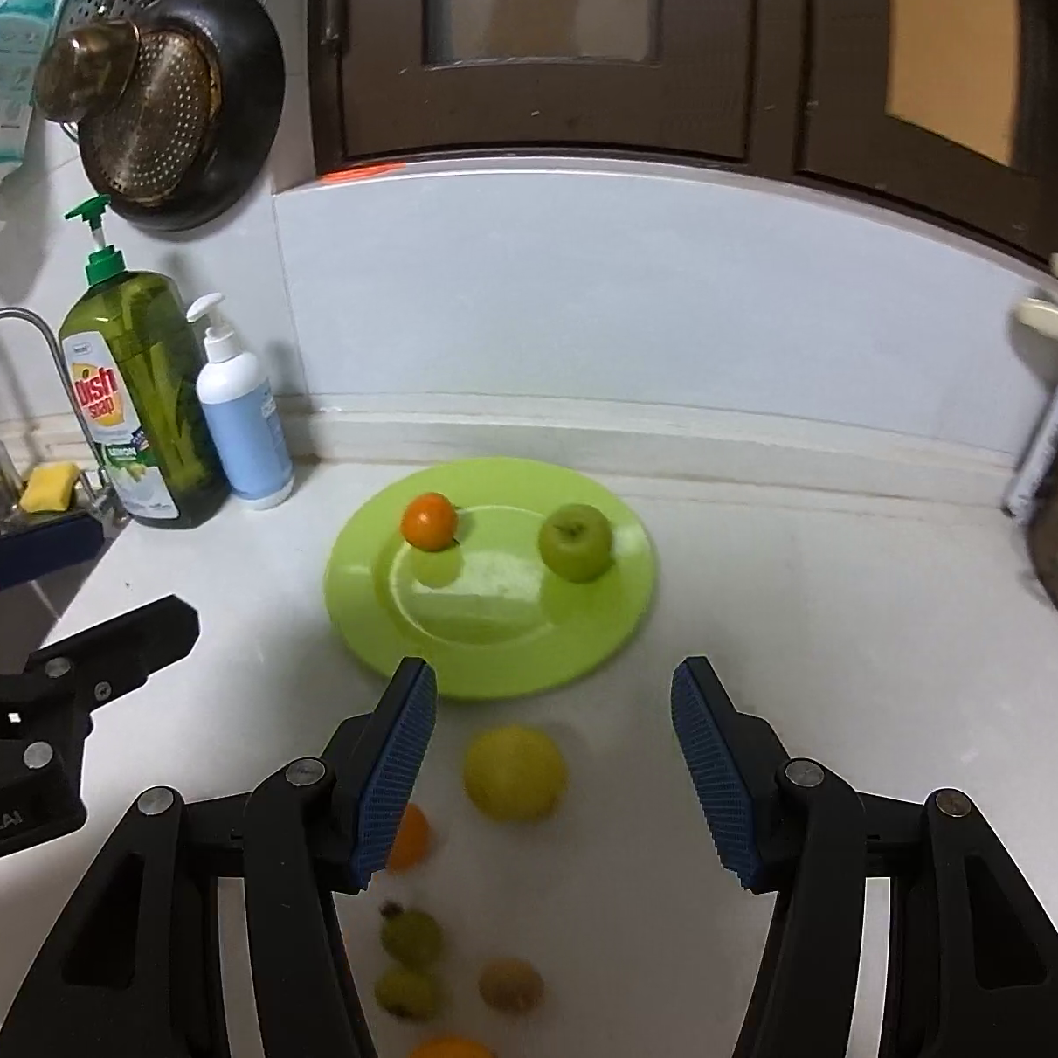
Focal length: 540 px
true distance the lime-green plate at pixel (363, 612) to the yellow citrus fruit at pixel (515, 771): 6.1 in.
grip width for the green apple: 1.9 in.
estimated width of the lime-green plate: 8.8 in.
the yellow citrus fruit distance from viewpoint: 8.7 in.
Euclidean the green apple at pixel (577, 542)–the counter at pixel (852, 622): 8.2 in.
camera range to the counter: 13.3 in.
